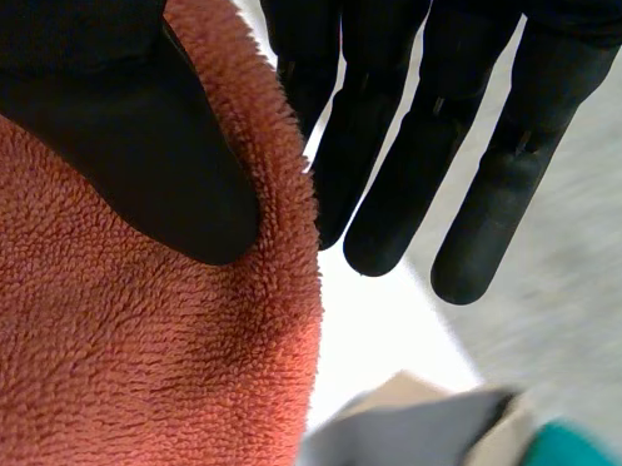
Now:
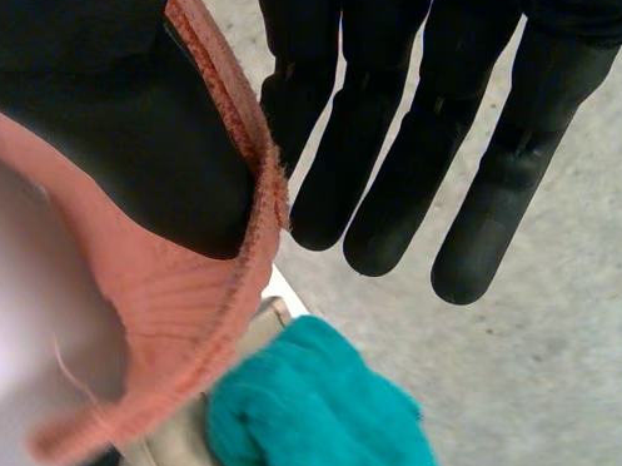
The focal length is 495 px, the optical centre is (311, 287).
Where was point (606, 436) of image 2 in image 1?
out of view
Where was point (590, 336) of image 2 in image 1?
out of view
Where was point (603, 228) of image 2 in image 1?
out of view
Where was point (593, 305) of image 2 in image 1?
out of view
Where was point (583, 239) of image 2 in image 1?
out of view
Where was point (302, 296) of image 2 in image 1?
[476, 366]
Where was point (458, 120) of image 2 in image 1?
on the gripper
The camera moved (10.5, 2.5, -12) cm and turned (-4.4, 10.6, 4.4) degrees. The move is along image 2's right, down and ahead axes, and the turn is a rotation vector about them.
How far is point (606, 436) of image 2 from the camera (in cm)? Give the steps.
Same point in image 1: out of view, so can't triangulate
Estimated depth ≈ 68.4 cm
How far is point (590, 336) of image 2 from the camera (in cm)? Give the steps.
Same point in image 1: out of view, so can't triangulate
Estimated depth ≈ 64.9 cm
